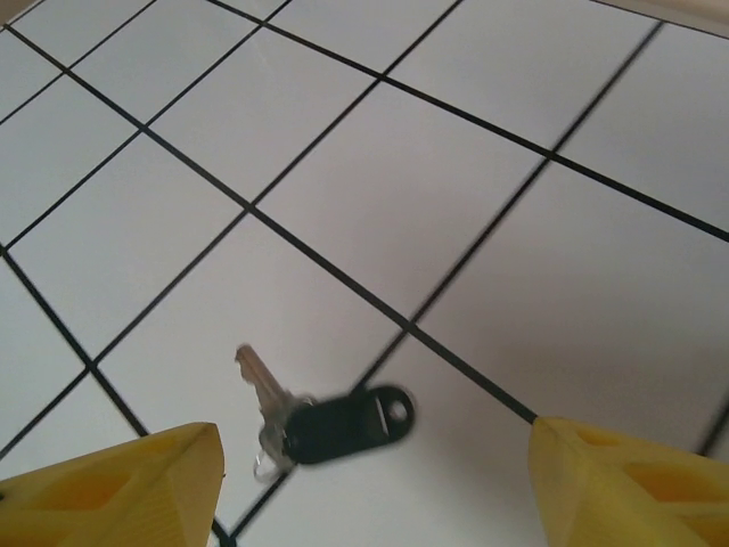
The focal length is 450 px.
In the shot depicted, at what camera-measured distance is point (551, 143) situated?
201 mm

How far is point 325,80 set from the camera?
24.8 cm

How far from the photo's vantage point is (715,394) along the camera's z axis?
0.477 feet

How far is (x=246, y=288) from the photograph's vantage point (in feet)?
0.651

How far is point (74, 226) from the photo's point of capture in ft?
0.776

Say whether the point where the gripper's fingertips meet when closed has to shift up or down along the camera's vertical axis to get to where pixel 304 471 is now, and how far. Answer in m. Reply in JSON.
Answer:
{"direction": "down", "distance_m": 0.035}

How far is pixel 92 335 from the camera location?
20.4cm

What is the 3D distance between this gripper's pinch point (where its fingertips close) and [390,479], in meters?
0.070

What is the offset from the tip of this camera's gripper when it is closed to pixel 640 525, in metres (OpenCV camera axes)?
(0.033, -0.003, -0.036)

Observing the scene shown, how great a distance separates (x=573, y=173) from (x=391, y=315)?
99 mm

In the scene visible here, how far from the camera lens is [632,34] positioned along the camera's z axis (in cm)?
21.9

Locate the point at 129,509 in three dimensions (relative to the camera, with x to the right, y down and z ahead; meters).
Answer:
(-0.032, 0.032, 0.061)

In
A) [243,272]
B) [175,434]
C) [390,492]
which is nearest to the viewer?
[175,434]

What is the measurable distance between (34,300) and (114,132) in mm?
108

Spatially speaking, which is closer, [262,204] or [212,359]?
[212,359]

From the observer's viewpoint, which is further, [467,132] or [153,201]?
[153,201]

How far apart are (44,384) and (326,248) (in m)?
0.138

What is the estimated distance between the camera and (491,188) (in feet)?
0.645

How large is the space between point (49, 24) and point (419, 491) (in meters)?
0.409

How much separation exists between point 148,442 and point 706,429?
0.161 m

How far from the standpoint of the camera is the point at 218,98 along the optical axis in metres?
0.259

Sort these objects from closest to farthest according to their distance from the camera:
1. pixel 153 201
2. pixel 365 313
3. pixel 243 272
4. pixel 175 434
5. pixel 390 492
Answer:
pixel 175 434 → pixel 390 492 → pixel 365 313 → pixel 243 272 → pixel 153 201

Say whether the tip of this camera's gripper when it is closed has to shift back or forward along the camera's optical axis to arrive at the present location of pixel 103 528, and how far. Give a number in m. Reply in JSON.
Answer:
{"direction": "back", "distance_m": 0.036}

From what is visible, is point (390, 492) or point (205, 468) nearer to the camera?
point (205, 468)

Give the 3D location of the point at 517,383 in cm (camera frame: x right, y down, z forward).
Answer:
(5.4, 3.7, 15.9)

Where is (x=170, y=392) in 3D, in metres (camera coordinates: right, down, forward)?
(-0.080, 0.047, 0.184)

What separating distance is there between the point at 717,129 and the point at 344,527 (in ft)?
0.710
